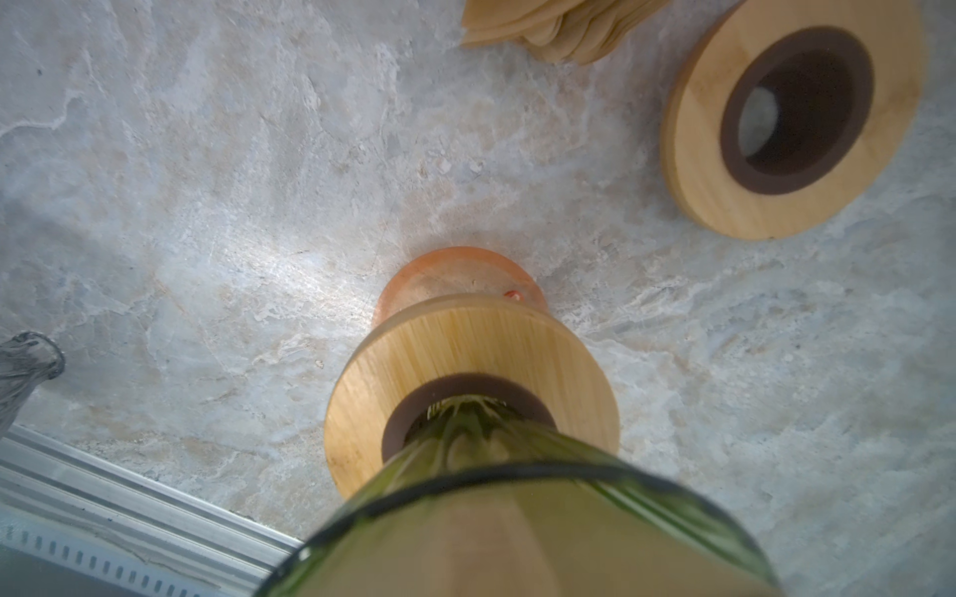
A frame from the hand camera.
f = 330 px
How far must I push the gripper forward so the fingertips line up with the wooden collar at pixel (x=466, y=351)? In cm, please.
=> 2.2 cm.
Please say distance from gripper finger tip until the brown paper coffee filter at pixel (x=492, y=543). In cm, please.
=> 5.5 cm.
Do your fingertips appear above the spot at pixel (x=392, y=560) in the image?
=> Yes.
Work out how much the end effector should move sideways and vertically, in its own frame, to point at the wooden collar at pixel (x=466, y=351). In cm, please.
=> Right 0.5 cm, up 2.8 cm.
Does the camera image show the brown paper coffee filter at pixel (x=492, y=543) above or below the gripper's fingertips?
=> Below.
